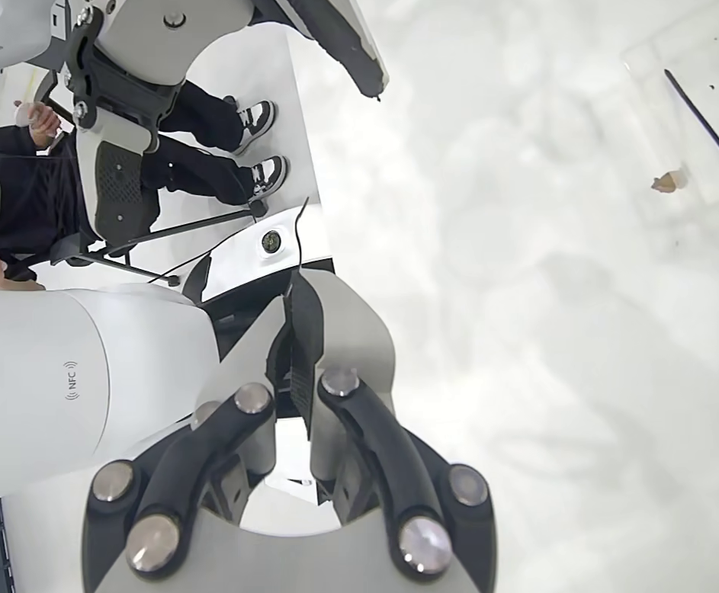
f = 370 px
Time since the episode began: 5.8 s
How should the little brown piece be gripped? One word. Gently
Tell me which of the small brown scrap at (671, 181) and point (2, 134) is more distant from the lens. My answer is point (2, 134).
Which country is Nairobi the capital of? Kenya
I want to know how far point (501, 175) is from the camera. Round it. I'd say 27 centimetres.
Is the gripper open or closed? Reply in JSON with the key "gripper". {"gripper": "closed"}
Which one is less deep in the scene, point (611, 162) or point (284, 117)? Point (611, 162) is in front.
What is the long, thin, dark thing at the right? It is a thin black stick, rather like a pen.
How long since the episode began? 5.8 seconds
